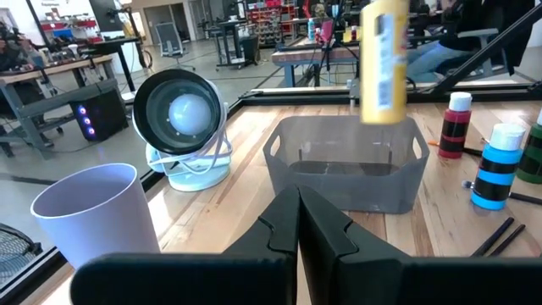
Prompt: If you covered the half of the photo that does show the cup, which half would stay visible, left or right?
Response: Right

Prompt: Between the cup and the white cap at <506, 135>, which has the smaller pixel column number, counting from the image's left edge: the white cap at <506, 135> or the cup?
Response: The cup

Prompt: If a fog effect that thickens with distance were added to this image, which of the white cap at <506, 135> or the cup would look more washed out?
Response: The white cap

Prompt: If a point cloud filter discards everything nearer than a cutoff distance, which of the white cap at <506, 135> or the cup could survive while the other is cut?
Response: The white cap

